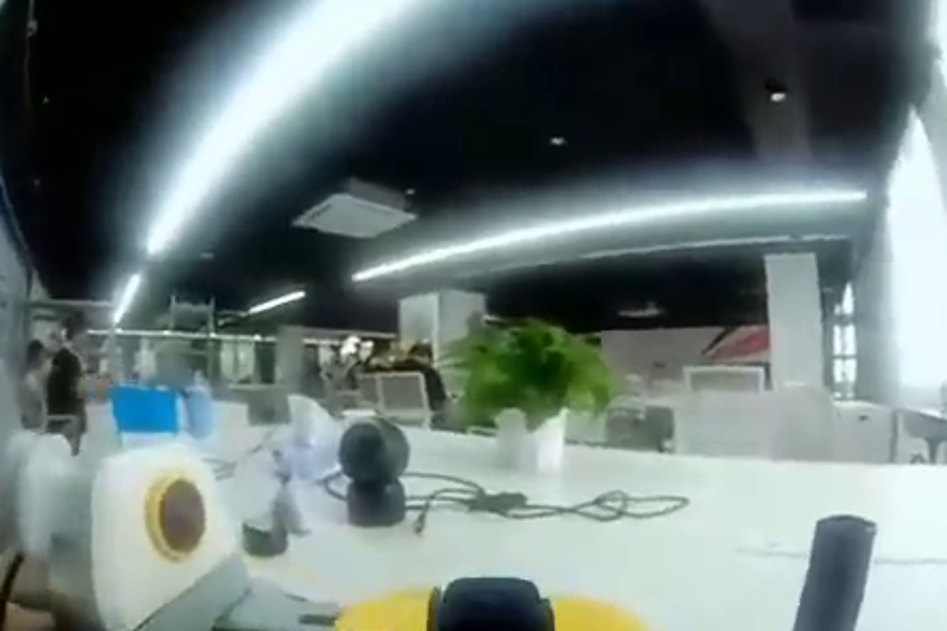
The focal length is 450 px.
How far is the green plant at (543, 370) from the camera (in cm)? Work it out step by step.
True size ≈ 27.7 cm
Edge pixels: (463, 389), (600, 357)
Apparent size = √((600 - 463)² + (389 - 357)²) = 141 px
Distance = focal length × true size / apparent size = 450 × 27.7 / 141 = 88.4 cm
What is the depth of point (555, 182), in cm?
353.9
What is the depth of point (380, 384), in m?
3.512
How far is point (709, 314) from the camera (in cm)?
499.6
